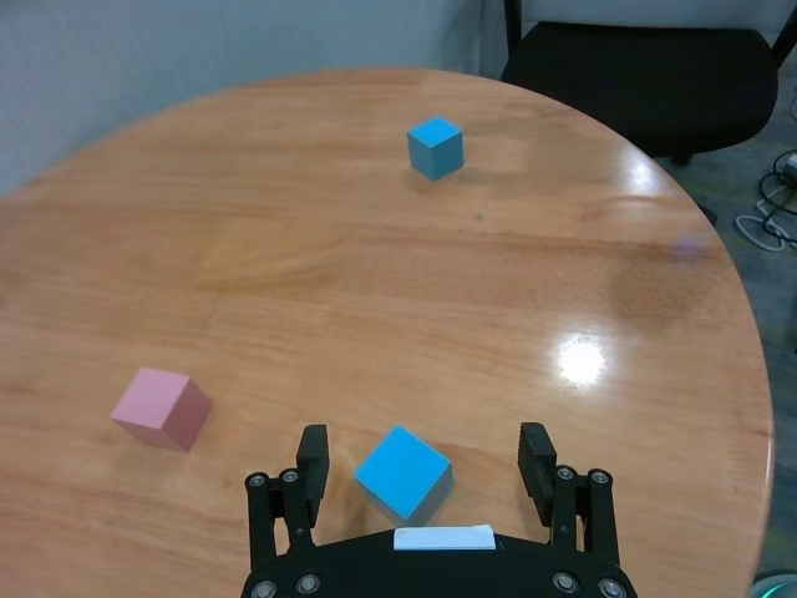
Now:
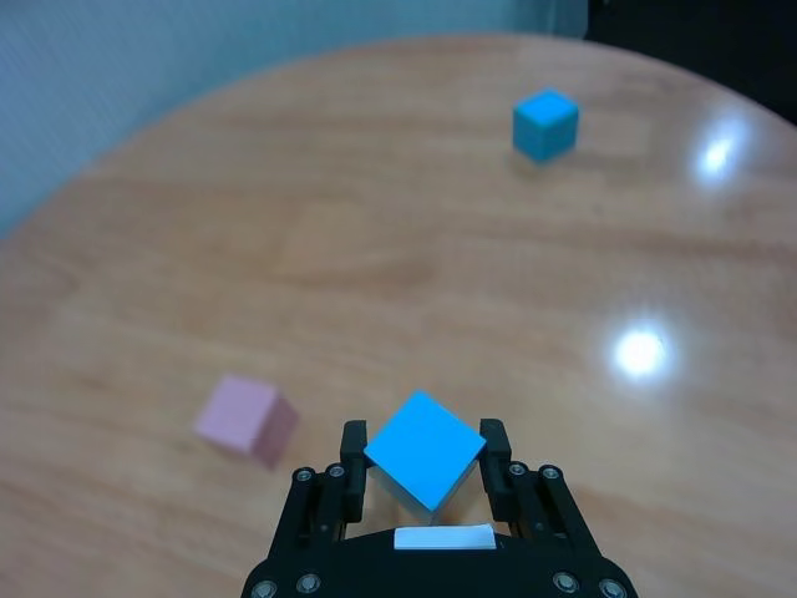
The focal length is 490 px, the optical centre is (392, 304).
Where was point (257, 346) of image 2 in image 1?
[175, 345]
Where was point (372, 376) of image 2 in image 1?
[279, 365]
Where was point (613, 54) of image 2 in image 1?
[500, 87]
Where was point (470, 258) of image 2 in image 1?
[369, 261]
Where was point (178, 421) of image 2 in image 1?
[99, 415]
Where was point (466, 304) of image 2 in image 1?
[363, 300]
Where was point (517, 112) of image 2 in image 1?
[410, 135]
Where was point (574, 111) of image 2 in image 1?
[459, 134]
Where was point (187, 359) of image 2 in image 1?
[109, 360]
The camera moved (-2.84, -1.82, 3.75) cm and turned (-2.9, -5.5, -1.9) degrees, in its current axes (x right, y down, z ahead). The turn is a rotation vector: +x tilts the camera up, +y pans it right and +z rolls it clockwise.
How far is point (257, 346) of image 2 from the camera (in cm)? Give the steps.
Match in image 1: (175, 345)
Lens distortion: small
Corrected for the turn = (175, 345) rotated by (2.9, 5.5, 1.9) degrees = (229, 313)
Disparity in y = 313 - 346 = -33 px
Pixels from centre = 313 - 304 = 9 px
Depth = (focal length * move down - pixels from centre * move ahead) / disparity = (490 * (-1.82) - 9 * 3.75) / (-33) = (-891.8 - 33.75) / (-33) = -925.55 / (-33) = 28.0 cm
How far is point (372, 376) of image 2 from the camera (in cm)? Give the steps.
Match in image 1: (279, 365)
Lens distortion: small
Corrected for the turn = (279, 365) rotated by (2.9, 5.5, 1.9) degrees = (327, 336)
Disparity in x = 327 - 372 = -45 px
Pixels from centre = 327 - 392 = -65 px
Depth = (focal length * move right - pixels from centre * move ahead) / disparity = (490 * (-2.84) - (-65) * 3.75) / (-45) = (-1391.6 - (-243.75)) / (-45) = -1147.85 / (-45) = 25.5 cm
